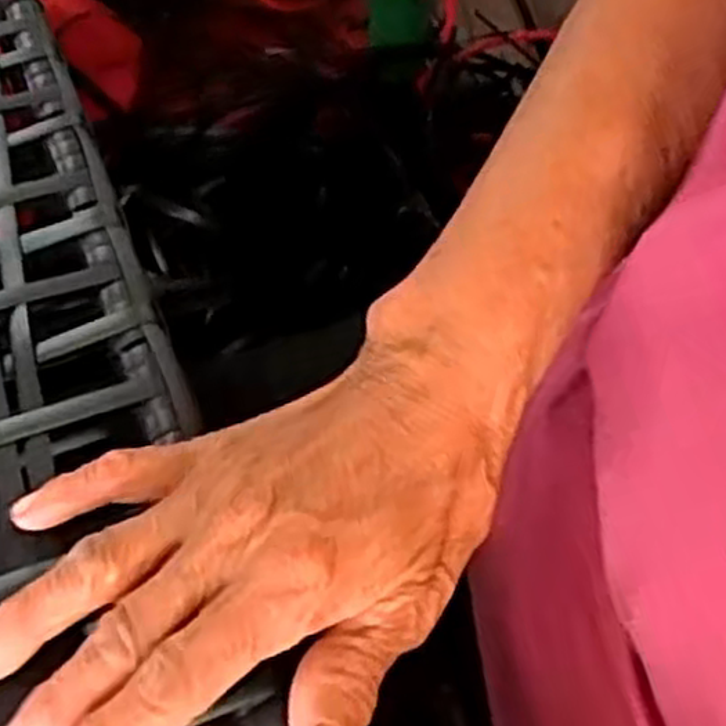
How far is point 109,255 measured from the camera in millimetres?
374

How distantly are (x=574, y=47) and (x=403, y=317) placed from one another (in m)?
0.111

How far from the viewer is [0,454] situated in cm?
32.7

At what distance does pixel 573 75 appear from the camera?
32.8 centimetres

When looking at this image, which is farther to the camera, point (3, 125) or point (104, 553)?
point (3, 125)

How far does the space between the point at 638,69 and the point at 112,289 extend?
0.198 m

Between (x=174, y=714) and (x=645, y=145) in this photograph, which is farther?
(x=645, y=145)

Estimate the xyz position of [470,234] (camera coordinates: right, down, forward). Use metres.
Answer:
(0.034, -0.041, 0.316)

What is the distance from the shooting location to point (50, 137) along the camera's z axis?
408 mm

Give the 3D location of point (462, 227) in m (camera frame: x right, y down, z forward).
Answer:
(0.032, -0.043, 0.319)

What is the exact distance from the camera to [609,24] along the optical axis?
0.327 metres

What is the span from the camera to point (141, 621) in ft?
0.879

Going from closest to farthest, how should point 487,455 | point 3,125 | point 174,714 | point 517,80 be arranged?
point 174,714 < point 487,455 < point 3,125 < point 517,80

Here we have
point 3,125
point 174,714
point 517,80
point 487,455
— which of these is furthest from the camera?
point 517,80

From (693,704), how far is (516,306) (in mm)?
111

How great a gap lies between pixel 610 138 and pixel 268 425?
0.138m

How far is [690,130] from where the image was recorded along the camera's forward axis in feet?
1.057

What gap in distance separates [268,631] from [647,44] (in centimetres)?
21.2

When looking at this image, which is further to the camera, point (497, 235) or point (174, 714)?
point (497, 235)

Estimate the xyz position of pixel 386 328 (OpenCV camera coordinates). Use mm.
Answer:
(7, -11, 316)

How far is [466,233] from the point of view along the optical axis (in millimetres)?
316

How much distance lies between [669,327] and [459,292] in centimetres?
6.1

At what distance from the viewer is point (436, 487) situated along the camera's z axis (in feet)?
0.927
